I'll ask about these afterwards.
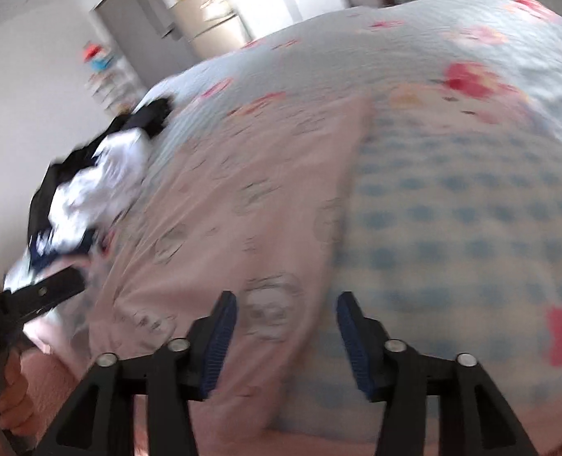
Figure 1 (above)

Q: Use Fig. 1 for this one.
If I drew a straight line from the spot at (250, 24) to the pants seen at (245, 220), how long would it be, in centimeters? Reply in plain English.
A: Just about 200.5 cm.
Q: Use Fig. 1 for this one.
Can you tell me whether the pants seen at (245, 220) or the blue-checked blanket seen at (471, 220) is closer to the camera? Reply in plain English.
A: The blue-checked blanket is closer.
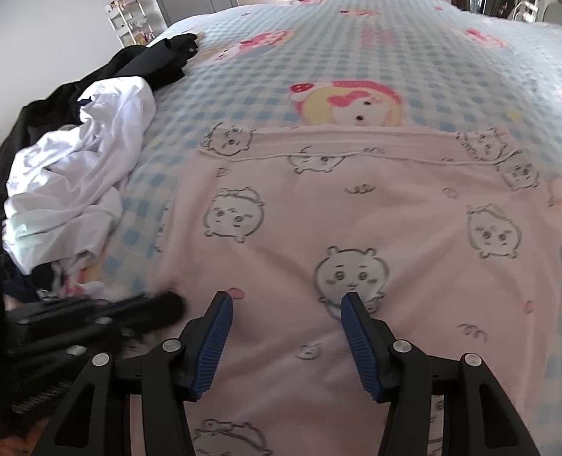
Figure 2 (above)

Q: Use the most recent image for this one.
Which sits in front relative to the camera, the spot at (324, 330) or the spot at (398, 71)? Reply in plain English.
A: The nearer one is the spot at (324, 330).
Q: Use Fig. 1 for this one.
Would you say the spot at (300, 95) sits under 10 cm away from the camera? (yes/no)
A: no
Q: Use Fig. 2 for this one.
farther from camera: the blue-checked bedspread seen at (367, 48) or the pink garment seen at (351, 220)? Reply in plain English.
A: The blue-checked bedspread, I'd say.
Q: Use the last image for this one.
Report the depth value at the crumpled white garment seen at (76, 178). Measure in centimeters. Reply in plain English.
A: Around 21.2 cm.
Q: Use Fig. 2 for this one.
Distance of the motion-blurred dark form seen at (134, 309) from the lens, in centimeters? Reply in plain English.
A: 10.8 cm or so.
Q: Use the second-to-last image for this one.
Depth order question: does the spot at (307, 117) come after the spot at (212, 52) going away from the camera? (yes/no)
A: no
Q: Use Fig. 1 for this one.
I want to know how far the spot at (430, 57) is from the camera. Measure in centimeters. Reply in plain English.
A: The camera is 30.1 cm from the spot at (430, 57).
